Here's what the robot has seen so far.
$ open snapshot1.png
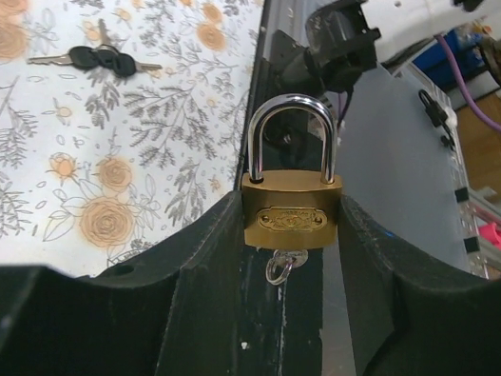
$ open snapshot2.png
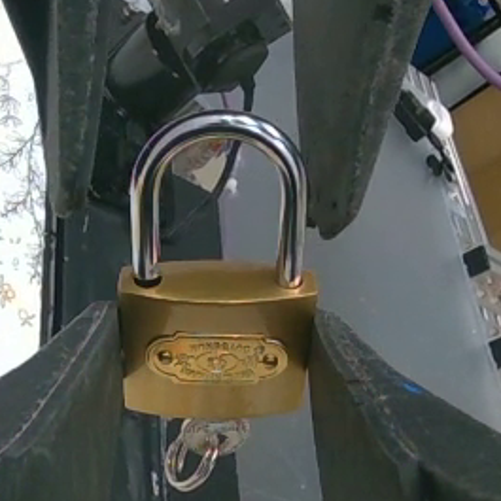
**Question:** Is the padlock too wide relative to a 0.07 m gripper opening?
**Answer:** No.

